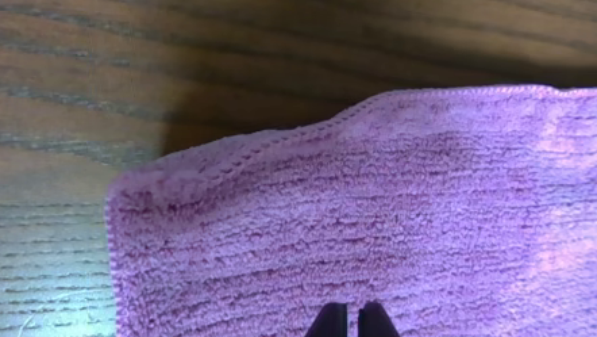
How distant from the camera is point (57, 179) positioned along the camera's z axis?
0.459ft

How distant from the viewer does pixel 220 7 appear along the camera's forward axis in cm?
14.3

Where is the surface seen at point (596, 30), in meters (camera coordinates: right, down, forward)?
(0.128, -0.059, 0.174)

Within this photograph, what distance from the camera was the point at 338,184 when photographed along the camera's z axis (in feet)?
0.470

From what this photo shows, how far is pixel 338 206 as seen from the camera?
0.474 ft

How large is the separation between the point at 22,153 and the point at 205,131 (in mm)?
52

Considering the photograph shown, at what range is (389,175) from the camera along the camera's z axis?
147mm

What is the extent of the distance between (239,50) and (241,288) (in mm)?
76

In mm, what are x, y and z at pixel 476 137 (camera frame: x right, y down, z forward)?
(64, -11, 151)

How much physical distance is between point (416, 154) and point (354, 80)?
0.113 feet

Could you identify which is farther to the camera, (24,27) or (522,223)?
(522,223)

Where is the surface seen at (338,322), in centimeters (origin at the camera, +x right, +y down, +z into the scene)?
(0.8, 2.9, 8.2)

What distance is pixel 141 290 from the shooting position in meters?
0.135

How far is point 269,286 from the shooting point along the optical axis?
0.143 metres

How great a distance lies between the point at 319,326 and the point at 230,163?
2.65 inches

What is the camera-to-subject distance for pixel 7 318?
0.141 metres

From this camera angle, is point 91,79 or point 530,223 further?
point 530,223

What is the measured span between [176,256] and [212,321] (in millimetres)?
24

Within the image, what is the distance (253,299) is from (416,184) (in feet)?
0.218

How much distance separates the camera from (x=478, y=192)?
154 mm

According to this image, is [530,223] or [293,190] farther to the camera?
[530,223]
